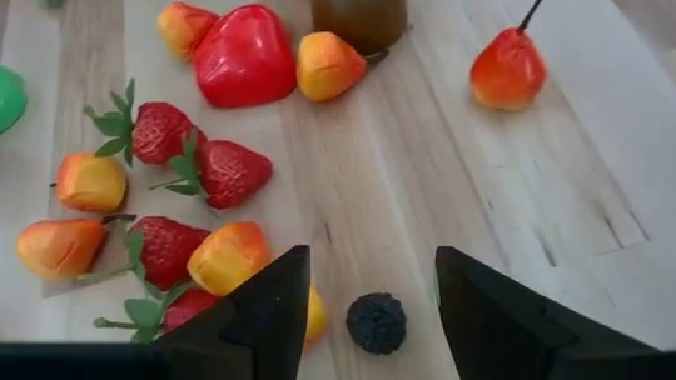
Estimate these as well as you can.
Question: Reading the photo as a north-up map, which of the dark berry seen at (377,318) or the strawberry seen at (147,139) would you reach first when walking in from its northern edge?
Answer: The strawberry.

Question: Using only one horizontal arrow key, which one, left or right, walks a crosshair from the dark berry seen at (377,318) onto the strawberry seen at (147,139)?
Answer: Left.

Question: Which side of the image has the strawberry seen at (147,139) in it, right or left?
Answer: Left.

